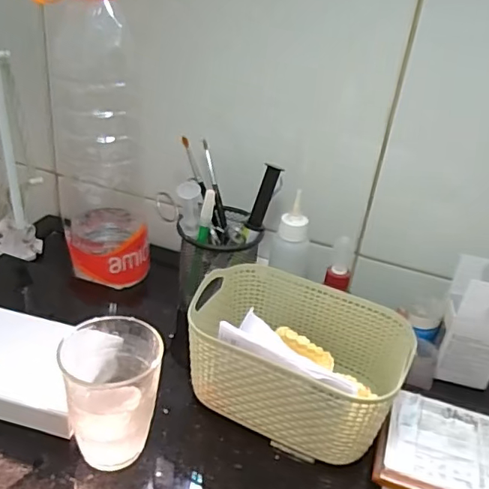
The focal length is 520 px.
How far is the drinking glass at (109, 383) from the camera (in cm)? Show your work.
Opposite edges: (109, 315), (109, 471)
Real size ≈ 10.9 cm
Apparent size = 471 − 315 = 156 px
Depth = focal length × real size ÷ apparent size = 520 × 10.9 ÷ 156 = 36.3 cm
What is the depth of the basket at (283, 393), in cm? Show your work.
Opposite edges: (188, 308), (397, 395)
Real size ≈ 18.7 cm
Apparent size = √((397 − 188)² + (395 − 308)²) = 226 px
Depth = focal length × real size ÷ apparent size = 520 × 18.7 ÷ 226 = 43.0 cm
